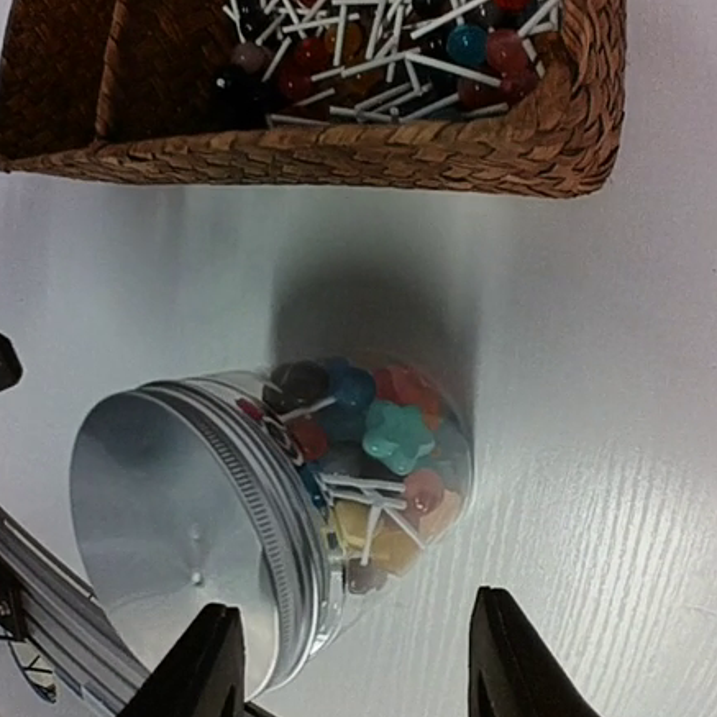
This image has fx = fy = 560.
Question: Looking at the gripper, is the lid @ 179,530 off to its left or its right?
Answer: left

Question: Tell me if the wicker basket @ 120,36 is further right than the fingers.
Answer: no

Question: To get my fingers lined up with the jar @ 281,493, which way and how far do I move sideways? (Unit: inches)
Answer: left by 0.5 inches

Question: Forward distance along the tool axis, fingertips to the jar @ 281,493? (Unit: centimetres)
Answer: about 2.8 centimetres

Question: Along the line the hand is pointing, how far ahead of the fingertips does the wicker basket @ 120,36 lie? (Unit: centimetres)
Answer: about 13.3 centimetres

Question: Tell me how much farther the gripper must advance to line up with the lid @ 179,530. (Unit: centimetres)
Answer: about 2.7 centimetres

